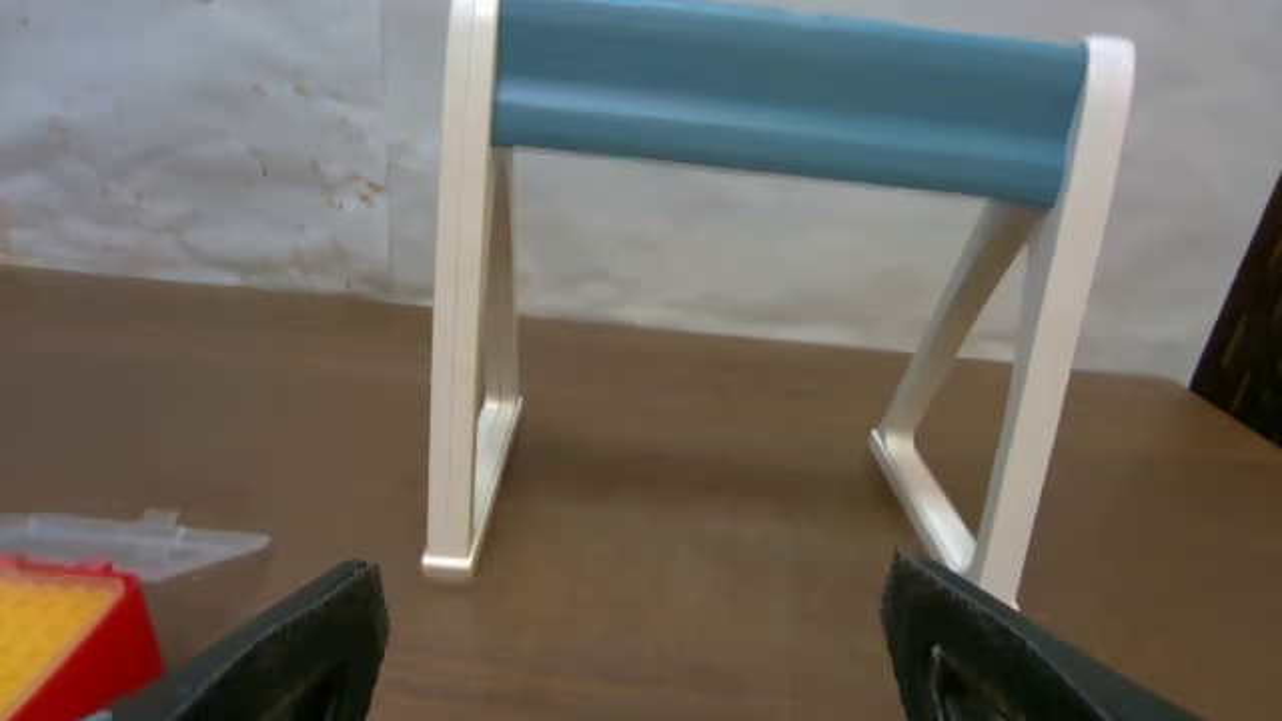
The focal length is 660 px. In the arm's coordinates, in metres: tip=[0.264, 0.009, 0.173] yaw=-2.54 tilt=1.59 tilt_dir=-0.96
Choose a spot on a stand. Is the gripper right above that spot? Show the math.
Stand: pixel (782, 101)
Where the gripper would land: below the picture
Error right in the picture ≈ 0.055 m
Error up in the picture ≈ 0.240 m
Picture right, in the arm's axes = (cos(yaw), sin(yaw)) = (cos(-2.54), sin(-2.54)) = (-0.824, -0.566)
Picture up, in the arm's axes = (-sin(yaw), cos(yaw)) = (0.566, -0.824)
Move = error right · picture right + error up · picture up = 0.055 · (-0.824, -0.566) + 0.240 · (0.566, -0.824) = (0.091, -0.229) m
Goal = tip + move = (0.264, 0.009) + (0.091, -0.229) = (0.355, -0.220) m
Distance to move = √(0.091² + (-0.229)²) = 0.246 m
Lined up (within 0.02 m)? 0.246 ≥ 0.02, so no
